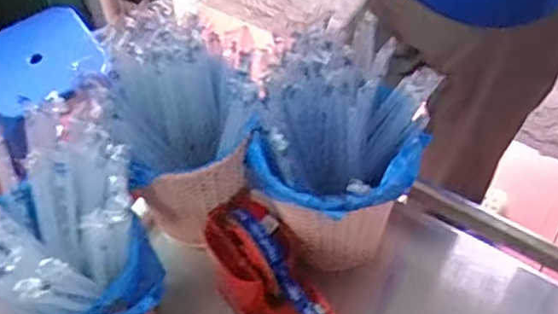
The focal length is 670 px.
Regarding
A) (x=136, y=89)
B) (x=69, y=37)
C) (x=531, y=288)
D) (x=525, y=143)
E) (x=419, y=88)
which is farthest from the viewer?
(x=525, y=143)

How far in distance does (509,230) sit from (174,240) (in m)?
0.341

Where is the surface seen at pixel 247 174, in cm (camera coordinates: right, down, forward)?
(-2.9, 1.6, 61.6)

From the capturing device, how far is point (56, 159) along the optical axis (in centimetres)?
50.3

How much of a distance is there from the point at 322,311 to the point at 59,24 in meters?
1.067

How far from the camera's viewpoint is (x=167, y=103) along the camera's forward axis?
2.009ft

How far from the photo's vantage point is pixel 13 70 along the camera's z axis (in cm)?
142.1

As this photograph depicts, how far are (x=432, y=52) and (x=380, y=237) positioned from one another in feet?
2.511

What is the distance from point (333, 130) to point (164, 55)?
15.9 centimetres

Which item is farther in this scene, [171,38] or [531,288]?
[531,288]

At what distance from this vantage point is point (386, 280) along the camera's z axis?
2.326 feet

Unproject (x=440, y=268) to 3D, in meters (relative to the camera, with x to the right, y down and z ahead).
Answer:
(0.171, 0.118, 0.724)

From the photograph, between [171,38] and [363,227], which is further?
[363,227]

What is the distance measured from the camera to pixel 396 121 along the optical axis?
579 mm

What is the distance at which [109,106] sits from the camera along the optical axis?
54.0cm

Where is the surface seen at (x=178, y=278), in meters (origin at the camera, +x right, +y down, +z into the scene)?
(-0.104, 0.126, 0.703)

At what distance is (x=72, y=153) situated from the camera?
19.59 inches

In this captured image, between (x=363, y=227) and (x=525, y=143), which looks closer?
(x=363, y=227)

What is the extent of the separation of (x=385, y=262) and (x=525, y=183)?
112.9cm

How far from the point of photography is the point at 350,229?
722 millimetres

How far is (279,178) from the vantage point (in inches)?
22.45

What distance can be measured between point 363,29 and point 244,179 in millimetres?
173

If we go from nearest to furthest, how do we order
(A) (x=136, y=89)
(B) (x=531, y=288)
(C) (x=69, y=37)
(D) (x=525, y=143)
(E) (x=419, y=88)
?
(E) (x=419, y=88), (A) (x=136, y=89), (B) (x=531, y=288), (C) (x=69, y=37), (D) (x=525, y=143)
